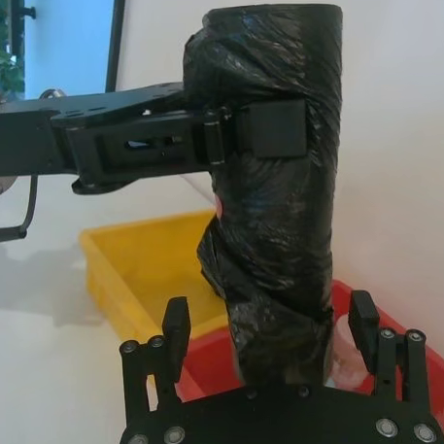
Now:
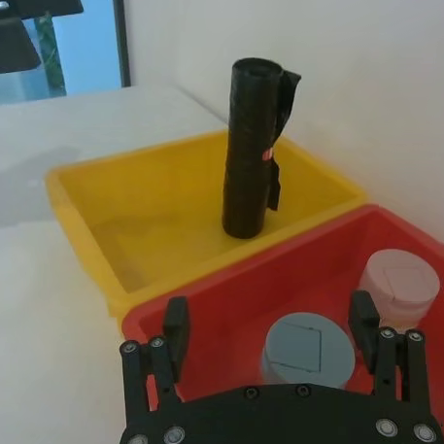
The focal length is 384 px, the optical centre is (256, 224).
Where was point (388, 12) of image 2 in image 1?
[351, 141]
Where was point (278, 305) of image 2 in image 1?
hidden
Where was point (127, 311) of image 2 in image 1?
hidden
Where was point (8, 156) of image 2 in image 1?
[14, 207]
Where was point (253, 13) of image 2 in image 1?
hidden
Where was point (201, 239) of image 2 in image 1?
[195, 296]
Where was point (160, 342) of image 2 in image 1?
on the gripper
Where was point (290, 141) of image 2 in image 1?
hidden
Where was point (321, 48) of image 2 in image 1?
hidden
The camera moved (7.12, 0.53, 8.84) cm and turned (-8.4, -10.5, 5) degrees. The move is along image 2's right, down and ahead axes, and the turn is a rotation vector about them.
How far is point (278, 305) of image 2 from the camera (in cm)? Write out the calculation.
Match in image 1: hidden, so can't triangulate
Depth by eye ≈ 31.4 cm
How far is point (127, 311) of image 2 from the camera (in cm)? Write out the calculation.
Match in image 1: hidden, so can't triangulate
Depth by eye ≈ 22.8 cm
